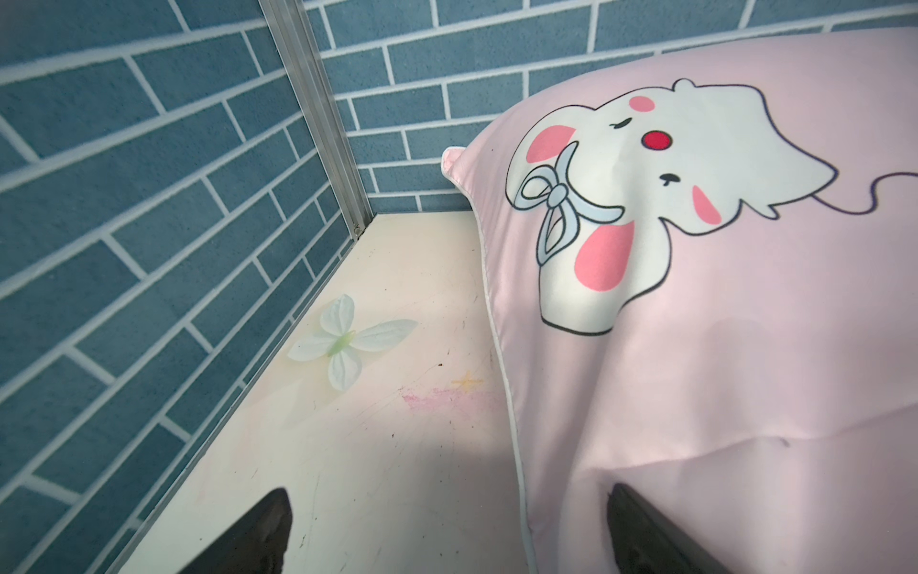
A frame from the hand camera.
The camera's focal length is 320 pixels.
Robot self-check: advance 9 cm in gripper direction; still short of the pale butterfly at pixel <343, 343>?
Yes
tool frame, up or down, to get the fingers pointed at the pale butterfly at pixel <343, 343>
Down
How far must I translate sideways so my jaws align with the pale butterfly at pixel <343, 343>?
Left 10.4 cm
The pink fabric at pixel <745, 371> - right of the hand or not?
Yes
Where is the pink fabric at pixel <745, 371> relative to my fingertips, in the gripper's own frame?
Right 8.2 cm, up 3.2 cm, forward 0.9 cm
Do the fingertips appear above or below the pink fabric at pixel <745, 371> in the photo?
Below
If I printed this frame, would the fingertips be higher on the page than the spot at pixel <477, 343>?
No
